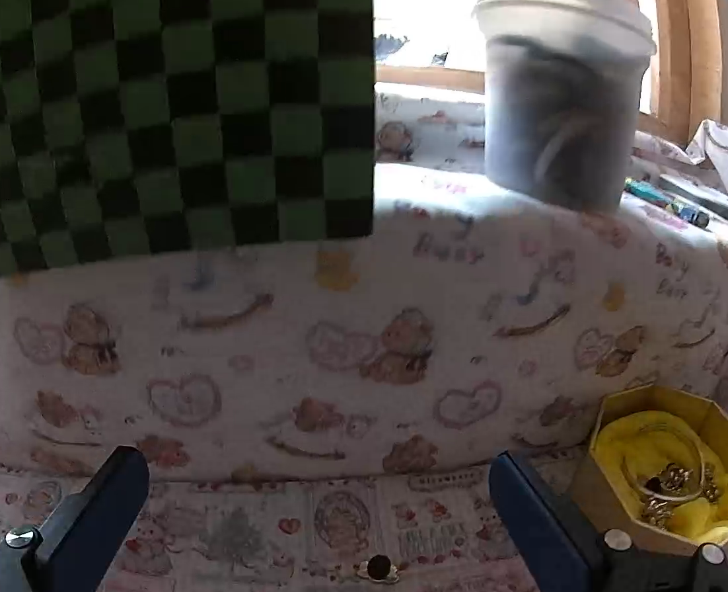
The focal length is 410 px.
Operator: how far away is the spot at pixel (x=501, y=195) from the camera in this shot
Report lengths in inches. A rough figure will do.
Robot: 6 inches
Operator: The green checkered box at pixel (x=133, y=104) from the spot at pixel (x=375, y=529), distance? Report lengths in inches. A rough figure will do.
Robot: 8 inches
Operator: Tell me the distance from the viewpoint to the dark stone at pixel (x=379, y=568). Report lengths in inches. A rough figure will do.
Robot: 6 inches
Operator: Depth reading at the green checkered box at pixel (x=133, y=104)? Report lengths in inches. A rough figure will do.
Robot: 3 inches
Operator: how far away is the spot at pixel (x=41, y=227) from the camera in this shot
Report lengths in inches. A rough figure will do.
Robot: 4 inches
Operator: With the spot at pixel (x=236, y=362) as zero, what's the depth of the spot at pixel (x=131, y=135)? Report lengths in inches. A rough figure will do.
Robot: -3 inches
